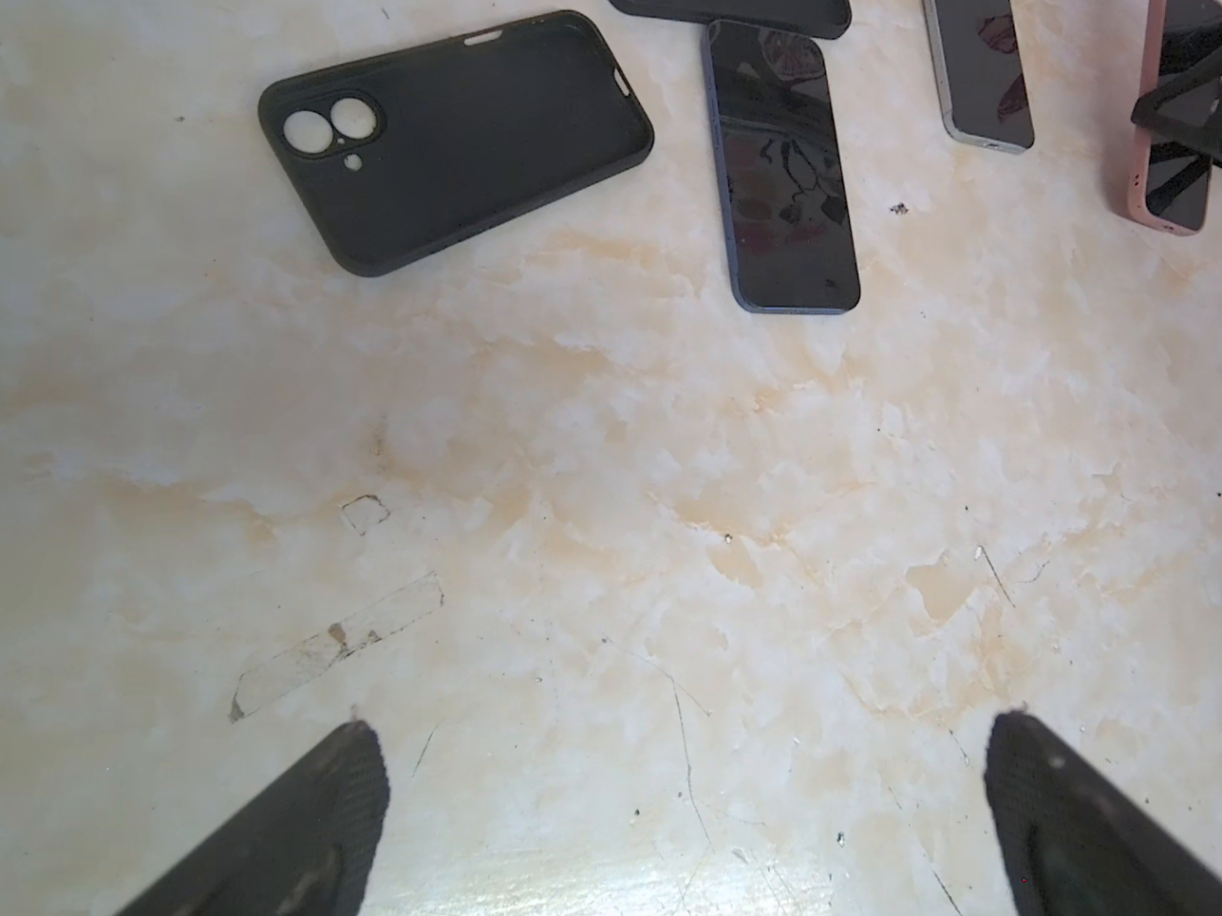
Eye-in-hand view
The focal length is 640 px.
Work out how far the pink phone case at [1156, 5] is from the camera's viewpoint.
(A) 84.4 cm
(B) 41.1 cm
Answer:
(B) 41.1 cm
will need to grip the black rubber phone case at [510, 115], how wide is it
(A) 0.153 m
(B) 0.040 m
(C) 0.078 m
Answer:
(C) 0.078 m
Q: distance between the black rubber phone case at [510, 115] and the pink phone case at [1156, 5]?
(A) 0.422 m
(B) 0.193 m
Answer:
(A) 0.422 m
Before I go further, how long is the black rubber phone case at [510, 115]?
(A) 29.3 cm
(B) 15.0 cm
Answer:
(B) 15.0 cm
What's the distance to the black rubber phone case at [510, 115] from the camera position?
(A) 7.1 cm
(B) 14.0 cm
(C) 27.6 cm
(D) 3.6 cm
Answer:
(C) 27.6 cm
